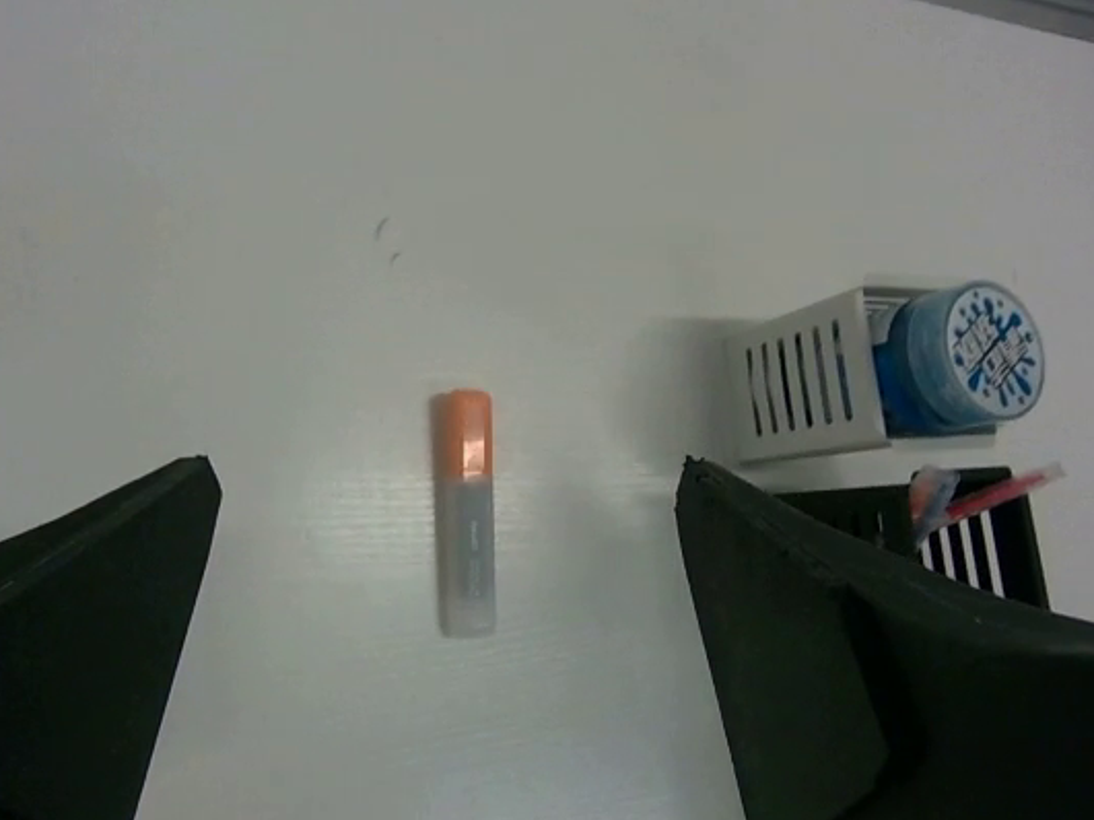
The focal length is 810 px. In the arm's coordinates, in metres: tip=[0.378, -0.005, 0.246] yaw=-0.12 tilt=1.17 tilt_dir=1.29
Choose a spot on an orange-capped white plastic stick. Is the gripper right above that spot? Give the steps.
Orange-capped white plastic stick: pixel (464, 458)
Going straight down, the gripper lands at: (276, 551)
Error right in the image: about 0.084 m
Error up in the image: about 0.043 m
Image right, in the arm's axes = (cos(yaw), sin(yaw)) = (cos(-0.12), sin(-0.12)) = (0.993, -0.120)
Image up, in the arm's axes = (-sin(yaw), cos(yaw)) = (0.120, 0.993)
Move = error right * image right + error up * image up = 0.084 * (0.993, -0.120) + 0.043 * (0.120, 0.993) = (0.089, 0.033) m
New position = tip + move = (0.378, -0.005) + (0.089, 0.033) = (0.467, 0.028) m
Length of the move = sqrt(0.089^2 + 0.033^2) = 0.095 m
Lined up (within 0.02 m)? 0.095 >= 0.02, so no
